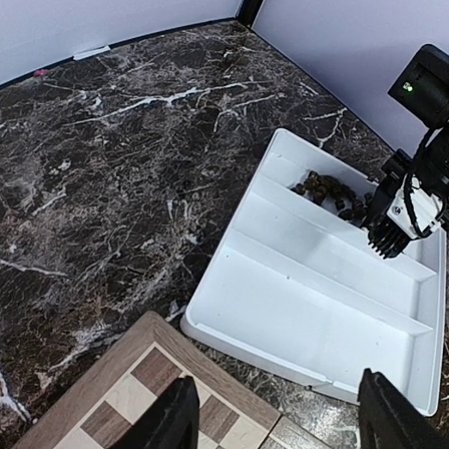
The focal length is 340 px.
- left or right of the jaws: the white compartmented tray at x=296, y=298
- right
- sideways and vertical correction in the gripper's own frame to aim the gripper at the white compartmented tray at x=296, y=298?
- 2.2 cm right, then 13.8 cm down
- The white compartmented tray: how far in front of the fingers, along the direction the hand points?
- 21.9 cm
